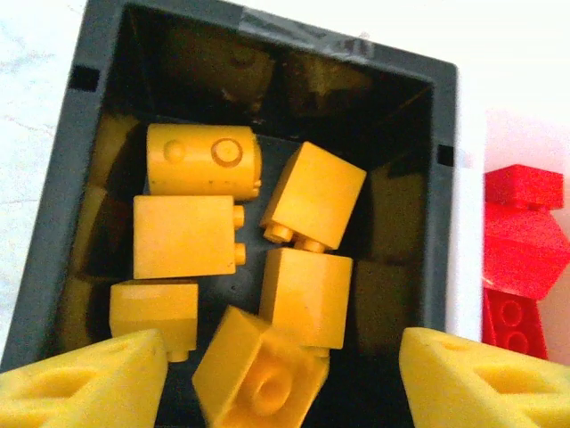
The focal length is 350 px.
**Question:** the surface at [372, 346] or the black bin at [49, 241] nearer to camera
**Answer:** The closer one is the black bin at [49, 241].

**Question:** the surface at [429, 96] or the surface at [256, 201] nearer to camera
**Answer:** The closer one is the surface at [429, 96].

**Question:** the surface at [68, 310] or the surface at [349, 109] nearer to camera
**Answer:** The closer one is the surface at [68, 310].

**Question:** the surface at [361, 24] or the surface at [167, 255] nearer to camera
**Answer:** The closer one is the surface at [167, 255].

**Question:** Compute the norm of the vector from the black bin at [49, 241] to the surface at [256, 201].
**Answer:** approx 99 millimetres

